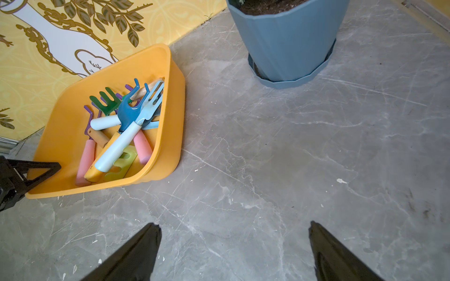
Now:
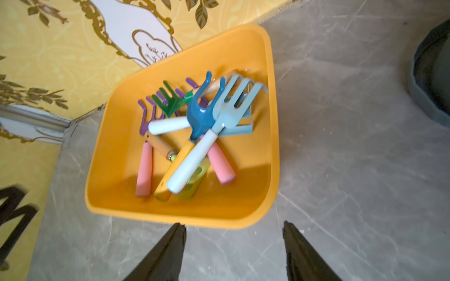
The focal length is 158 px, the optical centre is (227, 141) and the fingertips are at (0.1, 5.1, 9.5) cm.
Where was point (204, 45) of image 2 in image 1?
[129, 59]
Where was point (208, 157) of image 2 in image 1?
[134, 144]
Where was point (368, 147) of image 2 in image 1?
[233, 107]
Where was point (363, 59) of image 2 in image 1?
[233, 55]
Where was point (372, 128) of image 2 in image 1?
[235, 95]
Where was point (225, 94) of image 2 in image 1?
[150, 95]
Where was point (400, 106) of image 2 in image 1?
[249, 80]
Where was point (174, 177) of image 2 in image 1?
[100, 160]
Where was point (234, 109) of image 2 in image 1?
[152, 105]
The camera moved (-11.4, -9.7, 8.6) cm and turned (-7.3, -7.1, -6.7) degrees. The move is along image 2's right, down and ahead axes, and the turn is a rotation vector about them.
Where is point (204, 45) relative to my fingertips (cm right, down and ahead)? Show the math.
Same point in image 1: (129, 59)
Lens distortion: small
With the camera's turn undone = (129, 59) rotated by (7.3, 7.1, 6.7) degrees = (159, 28)
Parallax in x = 159 - 204 = -45 px
Pixels from centre = 159 - 227 = -68 px
Depth = (focal length * move right - pixels from centre * move ahead) / parallax = (158 * (-11.4) - (-68) * 8.6) / (-45) = (-1801.2 - (-584.8)) / (-45) = -1216.4 / (-45) = 27.0 cm
Right of the camera ≈ -4.1 cm
Down from the camera ≈ -15.3 cm
Offset = (right, down, depth) - fingertips = (-4.1, -15.3, 27.0) - (0.1, 5.1, 9.5) = (-4.2, -20.4, 17.5) cm
Would the fingertips close on that exact spot? no
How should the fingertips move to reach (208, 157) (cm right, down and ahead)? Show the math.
Same point in image 1: (134, 144)
Lens distortion: small
With the camera's turn undone = (134, 144) rotated by (7.3, 7.1, 6.7) degrees = (159, 115)
Parallax in x = 159 - 208 = -49 px
Pixels from centre = 159 - 227 = -68 px
Depth = (focal length * move right - pixels from centre * move ahead) / parallax = (158 * (-11.4) - (-68) * 8.6) / (-49) = (-1801.2 - (-584.8)) / (-49) = -1216.4 / (-49) = 24.8 cm
Right of the camera ≈ -3.1 cm
Down from the camera ≈ 2.3 cm
Offset = (right, down, depth) - fingertips = (-3.1, 2.3, 24.8) - (0.1, 5.1, 9.5) = (-3.2, -2.8, 15.3) cm
Would the fingertips close on that exact spot? no
